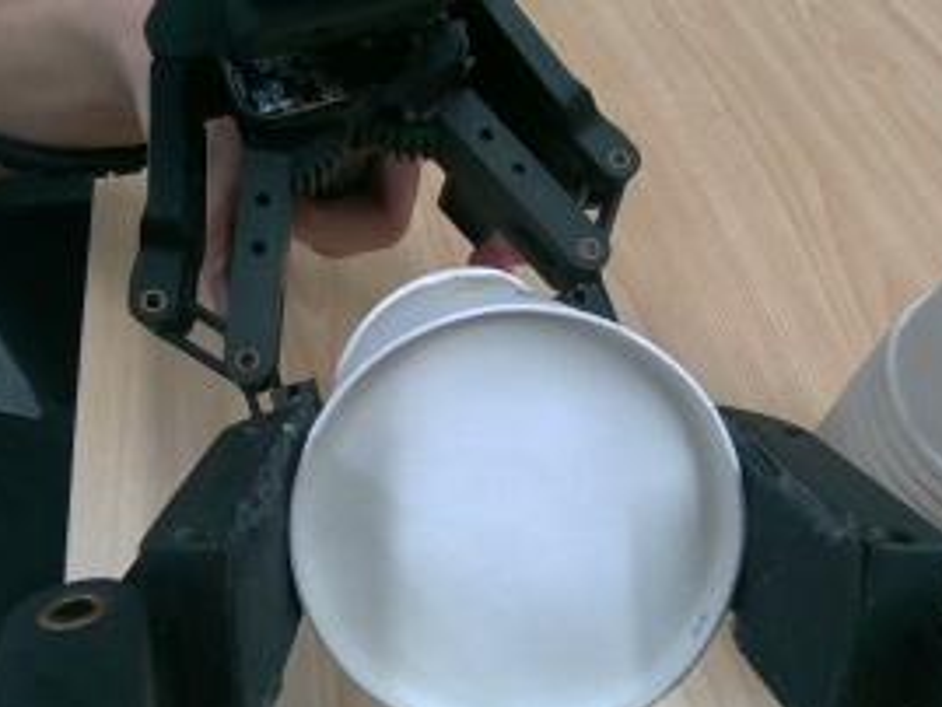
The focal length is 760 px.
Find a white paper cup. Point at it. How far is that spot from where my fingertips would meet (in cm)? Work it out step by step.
Where the fingertips would meet: pixel (500, 463), depth ≈ 11.2 cm
White paper cup: pixel (520, 516), depth ≈ 8.9 cm
Forward = object depth - fingertip depth = 8.9 - 11.2 = -2.3 cm
Right of the fingertips ≈ 0.1 cm
Down from the fingertips ≈ 0.5 cm
Straight-line distance = √(forward² + right² + down²) = √((-2.3)² + 0.1² + 0.5²) = 2.4 cm
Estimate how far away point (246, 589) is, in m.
0.074
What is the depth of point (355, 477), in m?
0.089
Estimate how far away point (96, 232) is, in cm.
35.6
